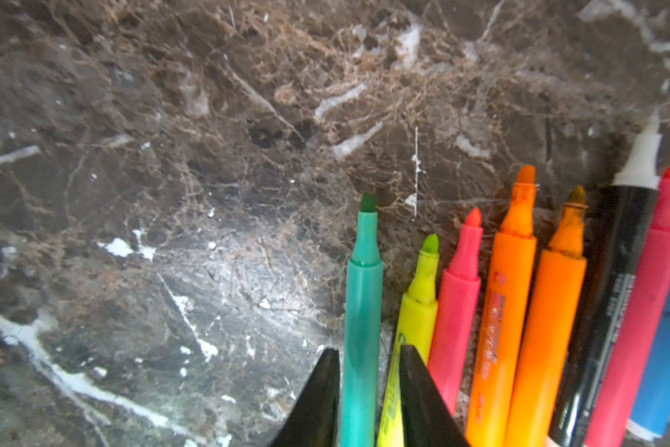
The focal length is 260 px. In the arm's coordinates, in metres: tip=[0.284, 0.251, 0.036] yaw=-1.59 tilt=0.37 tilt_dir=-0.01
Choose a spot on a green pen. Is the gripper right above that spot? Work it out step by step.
Green pen: pixel (363, 288)
Spot straight below the gripper: (370, 349)
Offset right in the image ≈ -0.003 m
Offset up in the image ≈ 0.023 m
Image right, in the arm's axes = (cos(yaw), sin(yaw)) = (cos(-1.59), sin(-1.59)) = (-0.019, -1.000)
Image up, in the arm's axes = (-sin(yaw), cos(yaw)) = (1.000, -0.019)
Move = offset right × image right + offset up × image up = -0.003 × (-0.019, -1.000) + 0.023 × (1.000, -0.019) = (0.023, 0.003) m
New position = tip + move = (0.284, 0.251) + (0.023, 0.003) = (0.307, 0.254) m
Distance to move = √(0.023² + 0.003²) = 0.023 m
Lined up (within 0.02 m)? 0.023 ≥ 0.02, so no
